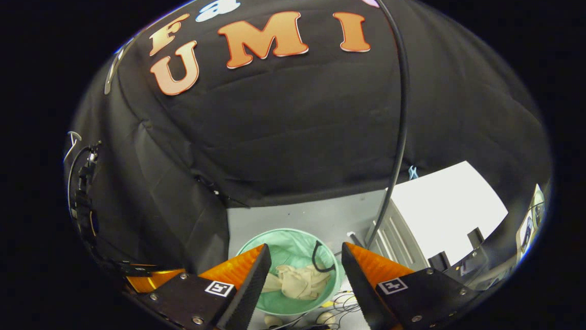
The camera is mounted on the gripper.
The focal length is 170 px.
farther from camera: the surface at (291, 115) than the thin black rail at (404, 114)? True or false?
true
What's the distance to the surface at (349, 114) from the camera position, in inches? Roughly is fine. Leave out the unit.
28
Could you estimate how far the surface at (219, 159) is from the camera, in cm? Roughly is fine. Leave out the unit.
84
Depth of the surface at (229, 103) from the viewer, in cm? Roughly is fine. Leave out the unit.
63
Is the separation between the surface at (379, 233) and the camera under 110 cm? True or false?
true
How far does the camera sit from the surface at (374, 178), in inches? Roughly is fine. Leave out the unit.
41
